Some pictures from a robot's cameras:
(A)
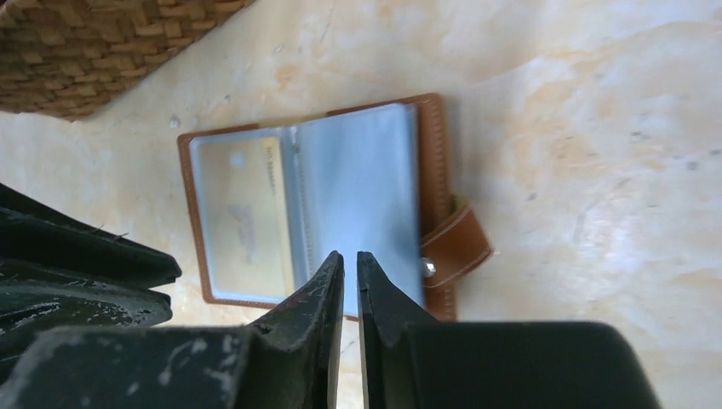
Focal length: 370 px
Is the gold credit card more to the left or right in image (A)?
Left.

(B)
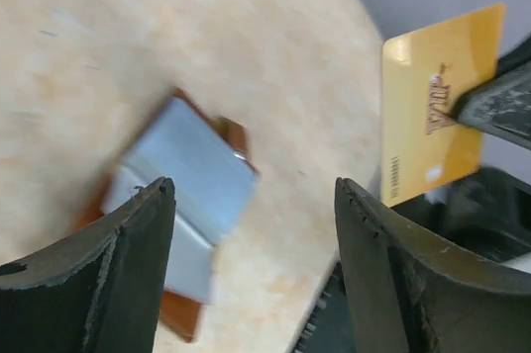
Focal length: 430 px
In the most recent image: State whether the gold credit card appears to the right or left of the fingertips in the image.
Right.

